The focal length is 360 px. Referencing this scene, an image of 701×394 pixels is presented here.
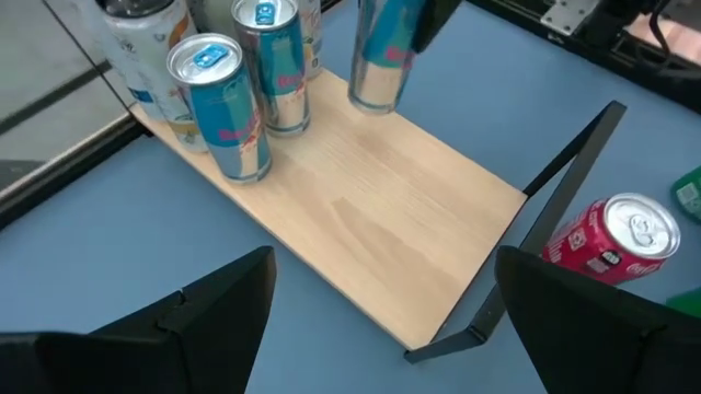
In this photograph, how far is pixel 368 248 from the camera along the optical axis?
1.088 ft

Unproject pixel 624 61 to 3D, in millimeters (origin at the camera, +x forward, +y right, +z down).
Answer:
(521, 404, -206)

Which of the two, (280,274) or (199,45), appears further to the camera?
(280,274)

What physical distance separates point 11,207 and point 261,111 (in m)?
0.28

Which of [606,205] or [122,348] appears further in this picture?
[606,205]

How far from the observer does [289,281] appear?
14.12 inches

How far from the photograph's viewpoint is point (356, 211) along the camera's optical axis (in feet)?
1.15

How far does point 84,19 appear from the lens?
0.28m

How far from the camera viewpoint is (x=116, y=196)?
0.40 metres

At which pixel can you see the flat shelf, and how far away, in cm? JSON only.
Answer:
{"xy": [372, 219], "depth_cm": 34.7}

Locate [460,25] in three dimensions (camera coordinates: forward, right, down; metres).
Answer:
(0.577, 0.175, -0.286)

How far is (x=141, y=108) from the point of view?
1.314 feet

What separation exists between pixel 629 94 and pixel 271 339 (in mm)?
588

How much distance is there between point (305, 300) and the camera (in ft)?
1.15

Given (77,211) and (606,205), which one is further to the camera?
(77,211)

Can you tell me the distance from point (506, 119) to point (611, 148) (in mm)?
139

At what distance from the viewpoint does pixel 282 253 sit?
1.225 feet
